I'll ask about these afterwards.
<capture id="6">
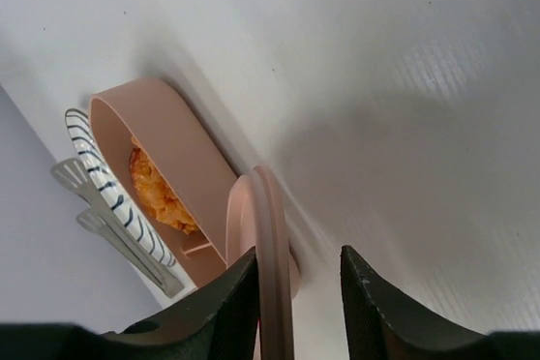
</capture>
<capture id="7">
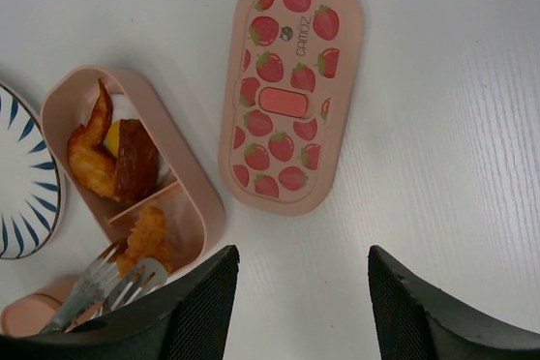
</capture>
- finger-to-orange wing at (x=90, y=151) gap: 280 mm
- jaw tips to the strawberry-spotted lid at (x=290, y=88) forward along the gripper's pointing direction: 178 mm
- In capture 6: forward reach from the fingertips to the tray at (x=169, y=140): 91 mm
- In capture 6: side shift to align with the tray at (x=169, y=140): 79 mm left
